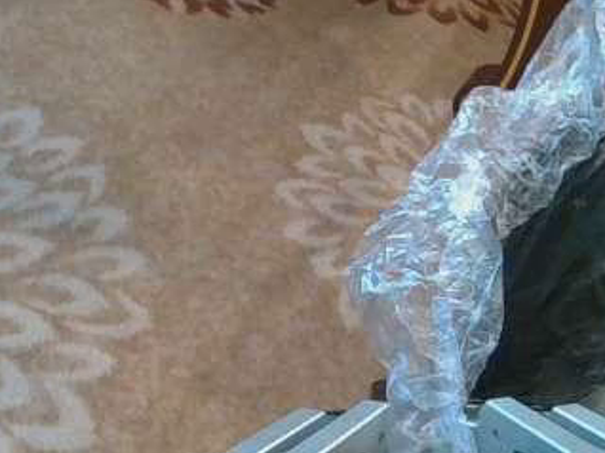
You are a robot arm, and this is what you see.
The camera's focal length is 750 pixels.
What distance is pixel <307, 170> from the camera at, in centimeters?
75.5 cm
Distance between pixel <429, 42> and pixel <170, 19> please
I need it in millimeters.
339 mm
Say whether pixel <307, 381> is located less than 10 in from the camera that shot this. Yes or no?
no
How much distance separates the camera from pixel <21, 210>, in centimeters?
63.2 cm
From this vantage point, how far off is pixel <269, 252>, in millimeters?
668 mm
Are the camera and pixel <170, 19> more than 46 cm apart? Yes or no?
yes
